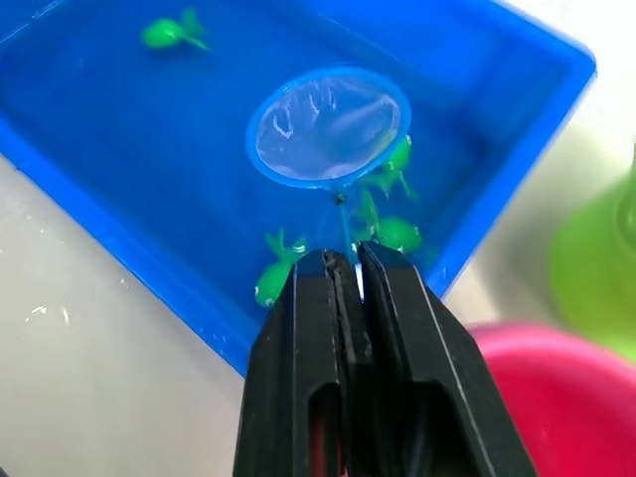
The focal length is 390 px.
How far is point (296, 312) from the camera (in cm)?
6.3
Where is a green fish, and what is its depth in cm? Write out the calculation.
Pixel: (164, 34)
Endpoints: (147, 27), (204, 29)
Apparent size = sqrt((204 - 147)**2 + (29 - 27)**2) = 57 px
Actual size ~ 3.5 cm
Depth = focal length * actual size / apparent size = 390 * 3.5 / 57 = 23.9 cm
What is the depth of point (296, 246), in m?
0.190
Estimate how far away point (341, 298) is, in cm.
6.9
